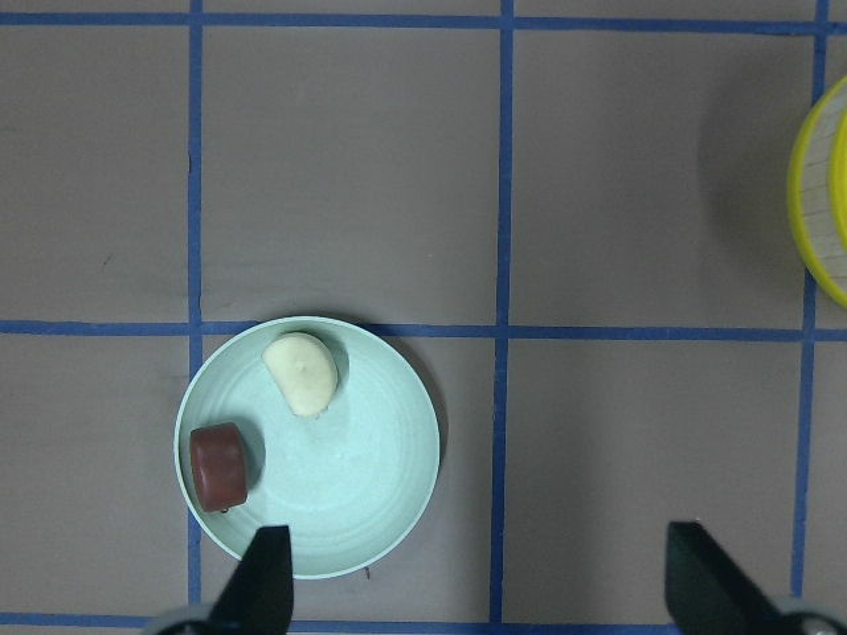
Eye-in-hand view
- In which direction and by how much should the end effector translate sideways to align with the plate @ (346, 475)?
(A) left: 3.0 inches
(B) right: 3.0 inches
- (A)
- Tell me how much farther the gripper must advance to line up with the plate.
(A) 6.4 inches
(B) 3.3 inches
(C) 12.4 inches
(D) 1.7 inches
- (C)
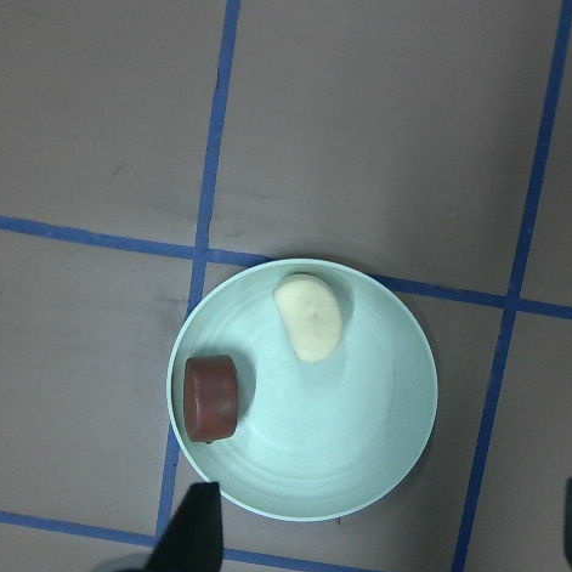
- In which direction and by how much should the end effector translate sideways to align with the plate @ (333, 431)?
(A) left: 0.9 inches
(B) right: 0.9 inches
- (A)
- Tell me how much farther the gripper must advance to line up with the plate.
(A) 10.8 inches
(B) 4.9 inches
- (A)
